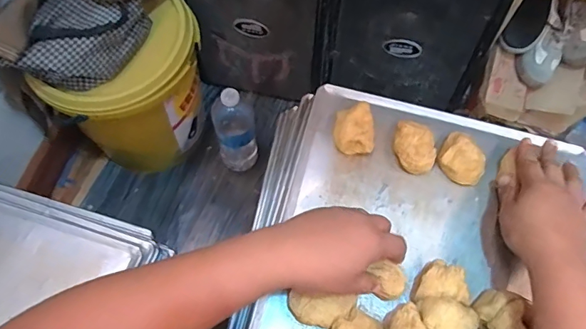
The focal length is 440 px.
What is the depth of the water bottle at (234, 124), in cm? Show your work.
Opposite edges: (226, 88), (245, 170)
Actual span ≈ 16.6 cm
Span in pixels = √((245 − 226)² + (170 − 88)²) = 84 px
Distance = focal length × actual span ÷ span in pixels = 440 × 16.6 ÷ 84 = 87.0 cm
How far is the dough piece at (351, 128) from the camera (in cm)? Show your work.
Opposite edges: (359, 101), (359, 154)
Actual span ≈ 6.0 cm
Span in pixels = 154 − 101 = 53 px
Distance = focal length × actual span ÷ span in pixels = 440 × 6.0 ÷ 53 = 49.8 cm
